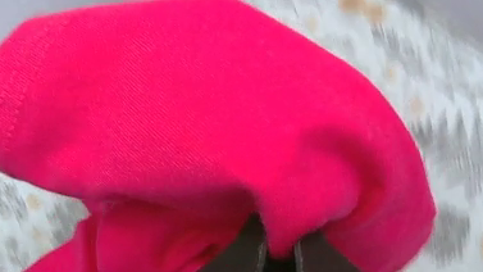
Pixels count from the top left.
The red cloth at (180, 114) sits 1.9 inches from the gripper's fingertips.
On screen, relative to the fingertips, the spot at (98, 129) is higher.
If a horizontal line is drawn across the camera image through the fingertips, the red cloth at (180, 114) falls above it.
